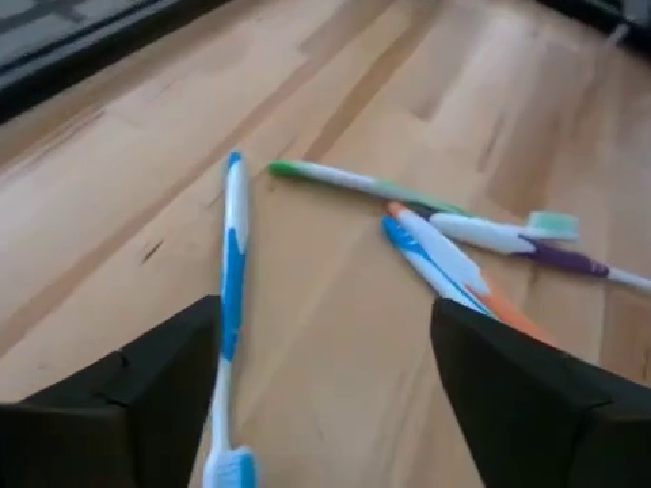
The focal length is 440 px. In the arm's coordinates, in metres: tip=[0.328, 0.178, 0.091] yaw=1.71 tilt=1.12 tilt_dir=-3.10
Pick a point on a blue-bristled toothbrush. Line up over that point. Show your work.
Blue-bristled toothbrush: pixel (231, 462)
Where the gripper would land: (275, 440)
Gap right in the picture ≈ -0.017 m
Gap up in the picture ≈ -0.012 m
Picture right, in the arm's axes = (cos(yaw), sin(yaw)) = (cos(1.71), sin(1.71)) = (-0.139, 0.990)
Picture up, in the arm's axes = (-sin(yaw), cos(yaw)) = (-0.990, -0.139)
Move = gap right · picture right + gap up · picture up = -0.017 · (-0.139, 0.990) + (-0.012) · (-0.990, -0.139) = (0.014, -0.015) m
New position = tip + move = (0.328, 0.178) + (0.014, -0.015) = (0.342, 0.163) m
Distance to move = √(0.014² + (-0.015)²) = 0.021 m
Lined up to begin with (within 0.02 m)? 0.021 ≥ 0.02, so no
